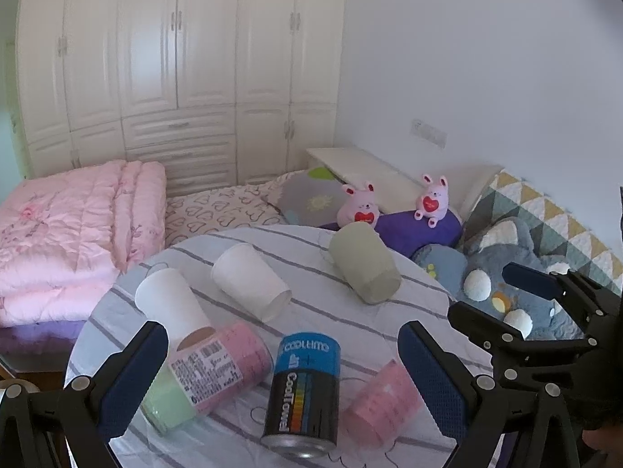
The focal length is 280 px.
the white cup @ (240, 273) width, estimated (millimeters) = 59
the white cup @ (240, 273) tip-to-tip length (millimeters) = 101
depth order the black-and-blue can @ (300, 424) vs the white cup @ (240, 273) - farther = white cup
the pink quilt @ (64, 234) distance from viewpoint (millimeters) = 732
